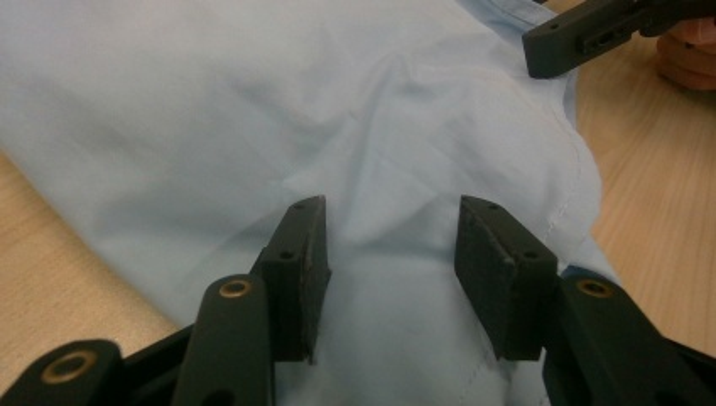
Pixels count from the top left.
The estimated depth of pixel column 568, row 323 from the camera is six centimetres.
Comparing pixel column 113, row 26 and pixel column 608, row 31, the more distant object is pixel column 608, row 31.
Comparing pixel column 358, row 141 with pixel column 103, row 273, the nearer to the camera is pixel column 103, row 273.
Pixel column 80, row 131 sits nine centimetres from the camera.
Relative to the camera, pixel column 331, row 82 sits at a depth of fourteen centimetres.
Between pixel column 568, row 323 and pixel column 608, row 31, the distance is fourteen centimetres.
